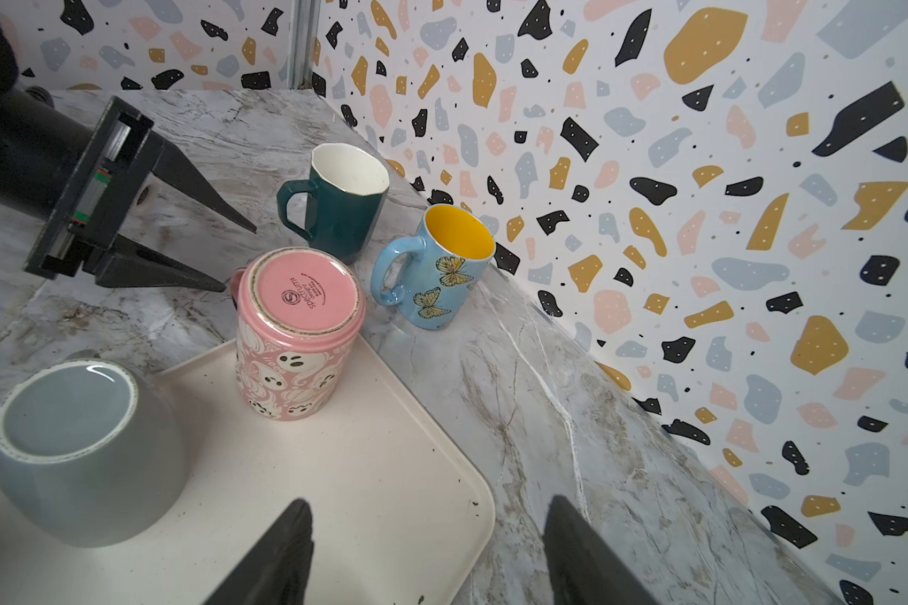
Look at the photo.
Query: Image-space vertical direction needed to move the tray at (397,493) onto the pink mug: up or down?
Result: up
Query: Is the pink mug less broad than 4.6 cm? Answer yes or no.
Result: no
